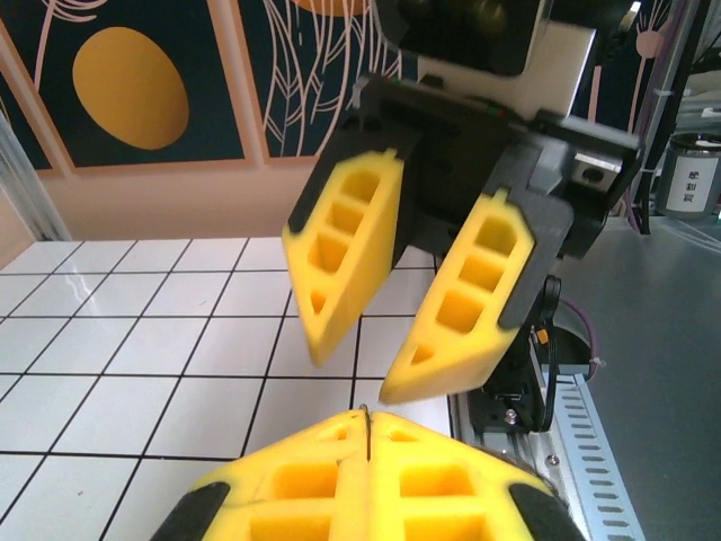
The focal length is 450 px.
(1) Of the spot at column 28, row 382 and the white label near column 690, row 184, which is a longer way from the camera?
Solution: The white label near column 690, row 184
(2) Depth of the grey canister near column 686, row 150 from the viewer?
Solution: 625 millimetres
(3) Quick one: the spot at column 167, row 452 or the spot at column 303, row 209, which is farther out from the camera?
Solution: The spot at column 167, row 452
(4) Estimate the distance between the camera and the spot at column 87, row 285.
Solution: 666 millimetres
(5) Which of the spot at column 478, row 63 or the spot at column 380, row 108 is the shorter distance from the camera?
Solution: The spot at column 478, row 63
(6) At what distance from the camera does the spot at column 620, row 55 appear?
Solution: 592 millimetres
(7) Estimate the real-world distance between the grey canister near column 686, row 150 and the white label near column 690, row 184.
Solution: 49 millimetres
